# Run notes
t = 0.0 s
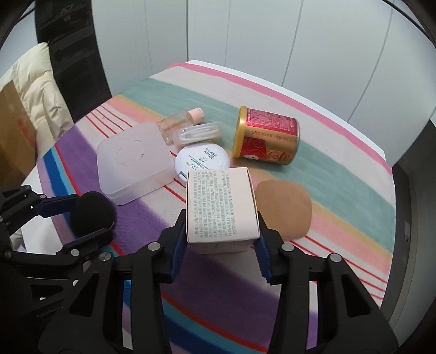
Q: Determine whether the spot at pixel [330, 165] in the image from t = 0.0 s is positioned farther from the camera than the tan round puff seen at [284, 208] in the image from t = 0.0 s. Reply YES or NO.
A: YES
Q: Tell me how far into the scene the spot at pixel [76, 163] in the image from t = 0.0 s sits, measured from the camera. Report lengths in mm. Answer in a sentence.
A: I'd say 175 mm.
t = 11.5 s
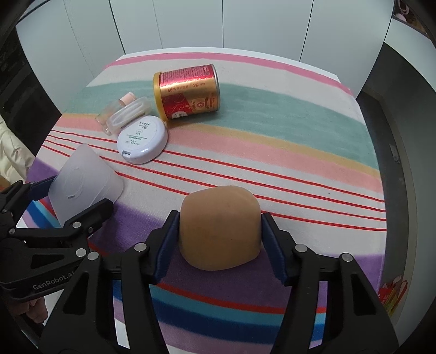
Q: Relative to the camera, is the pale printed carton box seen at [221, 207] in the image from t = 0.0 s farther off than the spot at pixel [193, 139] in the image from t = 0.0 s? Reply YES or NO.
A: NO
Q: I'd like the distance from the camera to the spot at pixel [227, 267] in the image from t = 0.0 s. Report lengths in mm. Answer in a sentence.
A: I'd say 126 mm.
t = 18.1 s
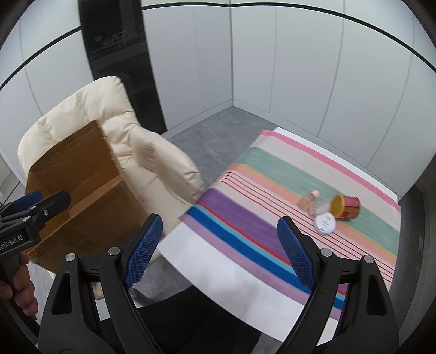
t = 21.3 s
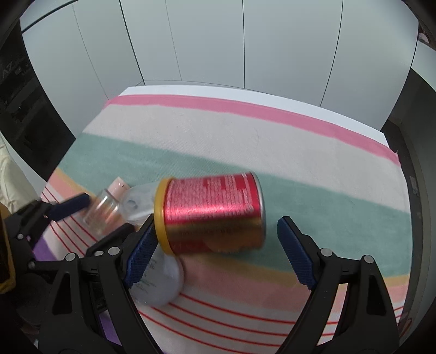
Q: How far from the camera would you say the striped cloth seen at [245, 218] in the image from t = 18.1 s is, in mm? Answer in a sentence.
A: The depth is 350 mm.
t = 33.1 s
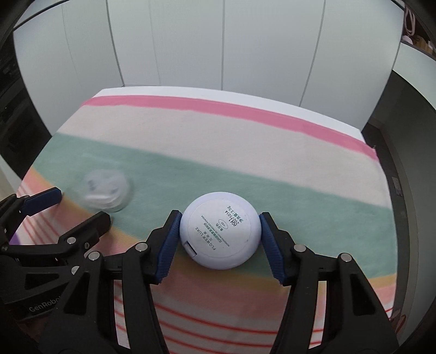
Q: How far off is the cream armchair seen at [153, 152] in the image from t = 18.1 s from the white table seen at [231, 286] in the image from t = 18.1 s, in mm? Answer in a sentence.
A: It's about 379 mm.
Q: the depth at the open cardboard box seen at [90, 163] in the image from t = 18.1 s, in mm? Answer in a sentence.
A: Its depth is about 409 mm.
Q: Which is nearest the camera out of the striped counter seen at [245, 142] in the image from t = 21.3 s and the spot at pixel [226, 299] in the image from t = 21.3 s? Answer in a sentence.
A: That would be the spot at pixel [226, 299] in the image from t = 21.3 s.
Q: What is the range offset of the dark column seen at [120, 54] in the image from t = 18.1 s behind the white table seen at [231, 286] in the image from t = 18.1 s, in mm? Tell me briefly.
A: By about 405 mm.
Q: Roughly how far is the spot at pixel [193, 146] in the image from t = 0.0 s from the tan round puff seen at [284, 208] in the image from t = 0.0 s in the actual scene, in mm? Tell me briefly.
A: Looks like 112 mm.
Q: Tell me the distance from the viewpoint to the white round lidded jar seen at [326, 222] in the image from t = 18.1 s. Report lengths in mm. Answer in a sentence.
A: The white round lidded jar seen at [326, 222] in the image from t = 18.1 s sits about 306 mm away.
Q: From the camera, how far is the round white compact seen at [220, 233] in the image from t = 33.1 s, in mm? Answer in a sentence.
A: I'd say 100 mm.
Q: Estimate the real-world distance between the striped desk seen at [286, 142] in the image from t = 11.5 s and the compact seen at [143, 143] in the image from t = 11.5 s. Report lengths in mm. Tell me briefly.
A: 145 mm
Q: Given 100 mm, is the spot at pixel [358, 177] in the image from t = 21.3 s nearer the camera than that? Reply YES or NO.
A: NO
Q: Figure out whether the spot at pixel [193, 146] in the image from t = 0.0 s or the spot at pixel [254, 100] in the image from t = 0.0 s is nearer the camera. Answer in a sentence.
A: Pretty sure it's the spot at pixel [193, 146] in the image from t = 0.0 s.
